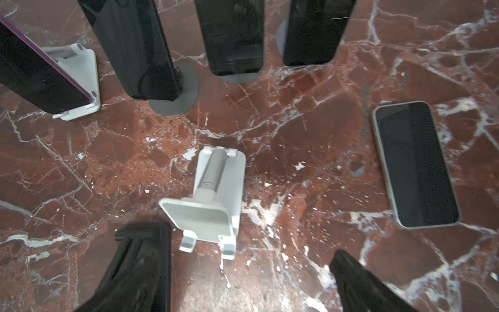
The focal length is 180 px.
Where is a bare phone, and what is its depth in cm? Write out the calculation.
Location: (421, 195)
Edge pixels: (384, 174), (443, 157)
Size in the image = √((443 − 384)² + (174 − 157)²) = 61 px
Physical size ≈ 7.6 cm
Distance = focal length × physical size ÷ size in the image = 180 × 7.6 ÷ 61 = 22.4 cm
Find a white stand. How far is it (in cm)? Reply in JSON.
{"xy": [207, 215], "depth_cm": 16.1}
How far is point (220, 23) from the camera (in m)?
0.192
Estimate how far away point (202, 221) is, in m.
0.175
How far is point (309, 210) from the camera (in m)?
0.230
